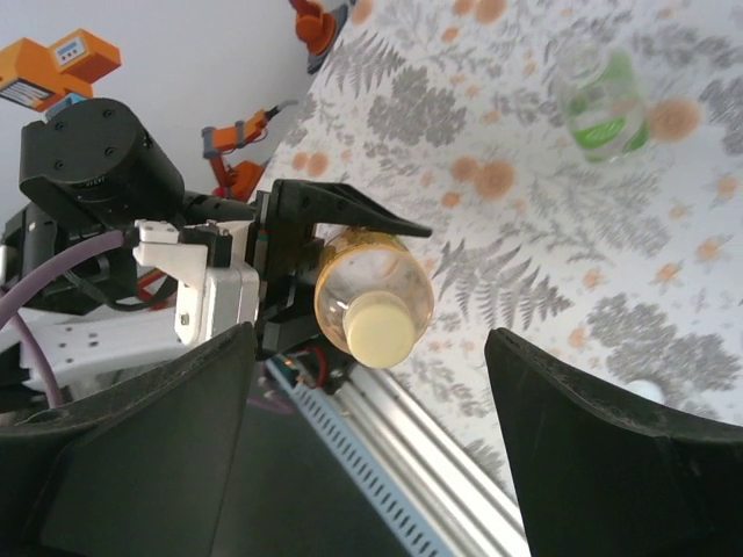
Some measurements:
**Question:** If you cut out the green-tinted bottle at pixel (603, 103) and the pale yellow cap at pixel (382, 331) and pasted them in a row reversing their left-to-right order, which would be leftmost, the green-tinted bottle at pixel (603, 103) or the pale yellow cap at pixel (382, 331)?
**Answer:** the green-tinted bottle

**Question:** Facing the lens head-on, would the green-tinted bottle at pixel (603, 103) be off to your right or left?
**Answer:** left

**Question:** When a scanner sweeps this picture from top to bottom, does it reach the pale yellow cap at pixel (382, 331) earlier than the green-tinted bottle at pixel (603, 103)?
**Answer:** no

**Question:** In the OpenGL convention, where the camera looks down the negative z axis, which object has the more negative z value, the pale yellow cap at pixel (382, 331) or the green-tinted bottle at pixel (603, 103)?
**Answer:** the green-tinted bottle

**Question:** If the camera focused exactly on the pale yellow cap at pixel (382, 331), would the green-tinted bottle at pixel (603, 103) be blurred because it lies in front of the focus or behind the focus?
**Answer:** behind the focus

